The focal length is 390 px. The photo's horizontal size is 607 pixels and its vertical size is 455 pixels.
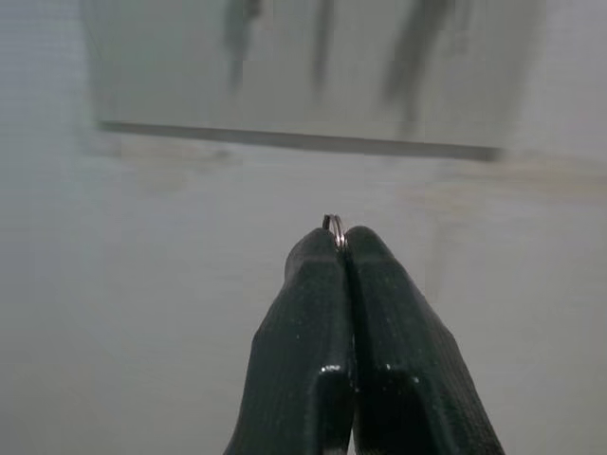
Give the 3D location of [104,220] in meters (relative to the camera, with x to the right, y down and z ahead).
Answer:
(-0.170, -0.002, 0.328)

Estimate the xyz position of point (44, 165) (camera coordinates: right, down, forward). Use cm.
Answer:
(-21.0, -4.7, 31.0)

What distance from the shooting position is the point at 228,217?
32.4 cm

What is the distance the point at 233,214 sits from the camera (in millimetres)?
323

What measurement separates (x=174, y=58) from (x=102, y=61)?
0.053 meters

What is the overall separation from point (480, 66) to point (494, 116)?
38 millimetres

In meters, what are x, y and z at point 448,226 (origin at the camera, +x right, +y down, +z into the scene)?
(0.122, 0.002, 0.321)

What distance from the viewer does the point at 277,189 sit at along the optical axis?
0.312m

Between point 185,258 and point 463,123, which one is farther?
point 185,258

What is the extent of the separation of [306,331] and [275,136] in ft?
0.814

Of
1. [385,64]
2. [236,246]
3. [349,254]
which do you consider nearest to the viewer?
[349,254]

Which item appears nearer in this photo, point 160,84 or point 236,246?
point 160,84

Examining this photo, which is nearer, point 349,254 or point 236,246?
point 349,254

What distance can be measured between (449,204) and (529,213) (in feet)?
0.227

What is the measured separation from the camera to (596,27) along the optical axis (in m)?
0.260

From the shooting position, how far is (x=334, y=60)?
26.8 centimetres

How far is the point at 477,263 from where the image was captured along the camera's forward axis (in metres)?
0.335

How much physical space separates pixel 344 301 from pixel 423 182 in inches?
10.15

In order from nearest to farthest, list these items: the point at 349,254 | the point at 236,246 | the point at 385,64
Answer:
the point at 349,254, the point at 385,64, the point at 236,246

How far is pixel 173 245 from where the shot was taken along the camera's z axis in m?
0.336

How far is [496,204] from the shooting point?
313mm

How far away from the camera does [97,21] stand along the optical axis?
0.868 feet

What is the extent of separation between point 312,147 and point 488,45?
14.1 centimetres
